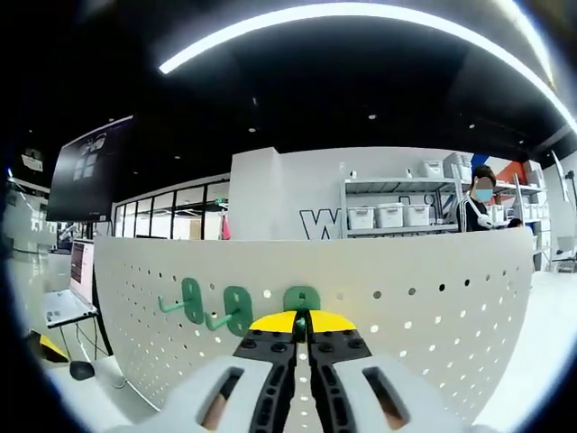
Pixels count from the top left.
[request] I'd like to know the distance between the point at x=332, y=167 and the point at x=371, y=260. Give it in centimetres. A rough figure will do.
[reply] 275 centimetres
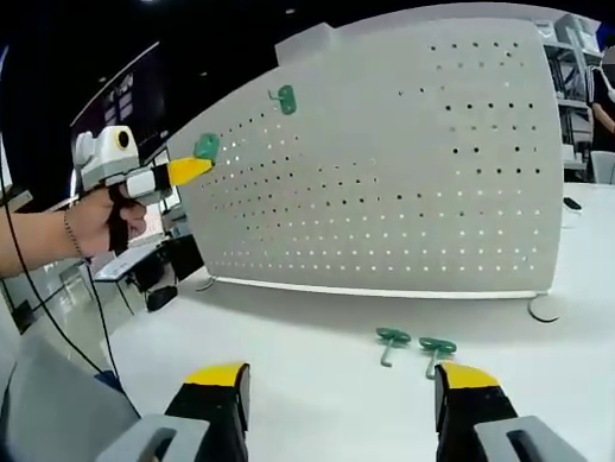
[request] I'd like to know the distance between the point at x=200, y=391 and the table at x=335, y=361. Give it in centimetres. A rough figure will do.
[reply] 23 centimetres
